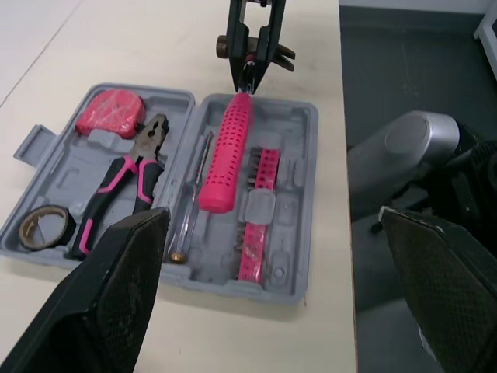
the tape roll how wide
[A] 368 millimetres [B] 179 millimetres [C] 43 millimetres [D] 87 millimetres
C

Need depth of the tape roll from the camera.
[A] 403 millimetres [B] 253 millimetres
B

